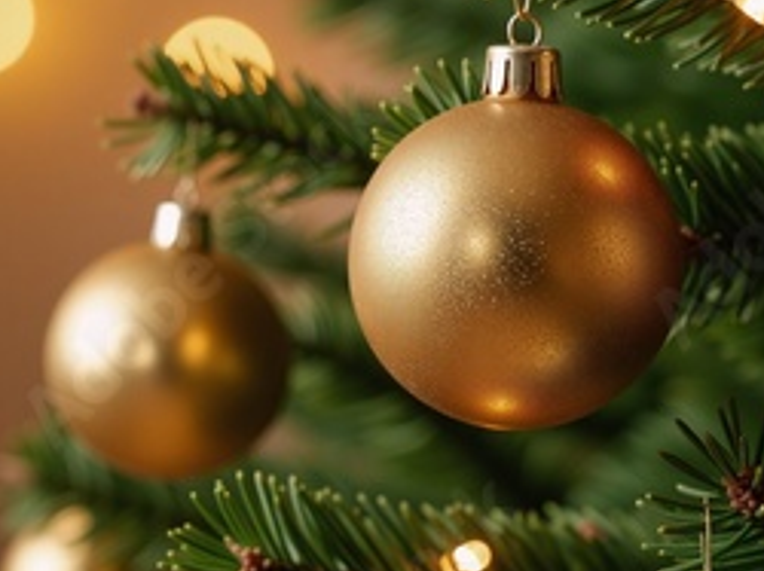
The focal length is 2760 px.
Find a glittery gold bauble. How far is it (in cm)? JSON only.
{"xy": [514, 254], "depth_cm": 51.1}
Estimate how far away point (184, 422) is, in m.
0.60
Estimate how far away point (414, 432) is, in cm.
68.8
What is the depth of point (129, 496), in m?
0.66
